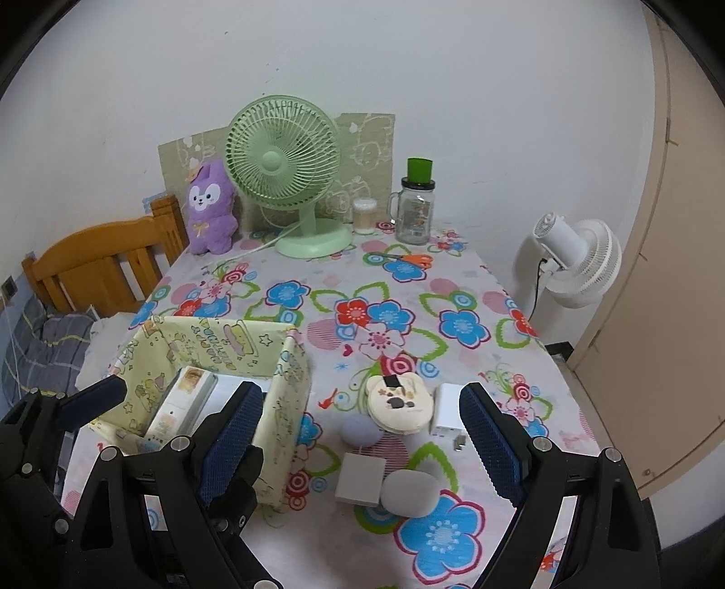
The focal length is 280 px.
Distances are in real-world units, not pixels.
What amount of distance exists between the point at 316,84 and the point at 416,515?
0.743 meters

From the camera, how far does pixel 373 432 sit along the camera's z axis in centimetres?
26.3

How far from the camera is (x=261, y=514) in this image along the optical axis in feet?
0.653

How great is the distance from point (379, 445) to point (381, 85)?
67.8 centimetres

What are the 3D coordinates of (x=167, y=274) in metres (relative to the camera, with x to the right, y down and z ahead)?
(-0.437, -0.081, 0.521)

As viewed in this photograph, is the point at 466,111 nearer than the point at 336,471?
No

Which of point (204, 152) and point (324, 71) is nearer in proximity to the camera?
point (324, 71)

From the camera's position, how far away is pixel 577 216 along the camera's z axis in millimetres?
706

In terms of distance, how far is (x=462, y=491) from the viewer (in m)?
0.216

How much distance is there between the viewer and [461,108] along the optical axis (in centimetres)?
51.3

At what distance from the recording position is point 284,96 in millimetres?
326

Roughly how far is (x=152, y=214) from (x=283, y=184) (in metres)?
0.434

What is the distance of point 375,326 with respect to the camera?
397 mm

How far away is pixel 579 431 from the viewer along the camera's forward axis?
244 mm

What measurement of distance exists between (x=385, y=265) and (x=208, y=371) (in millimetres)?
363

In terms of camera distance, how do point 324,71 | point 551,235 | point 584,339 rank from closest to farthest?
1. point 324,71
2. point 551,235
3. point 584,339

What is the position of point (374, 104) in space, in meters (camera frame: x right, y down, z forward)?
(0.031, -0.465, 0.507)

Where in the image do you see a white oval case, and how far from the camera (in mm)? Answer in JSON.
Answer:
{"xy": [410, 494], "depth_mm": 207}
